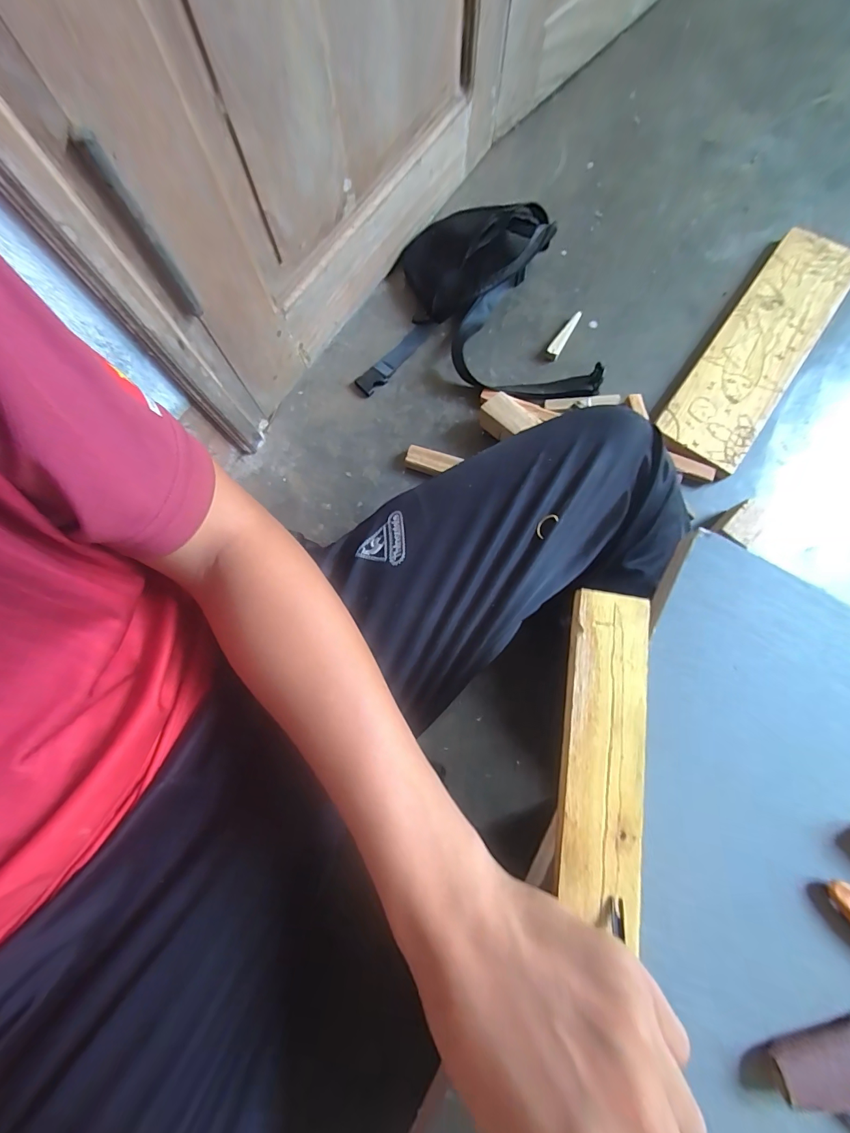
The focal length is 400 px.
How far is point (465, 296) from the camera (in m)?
0.511
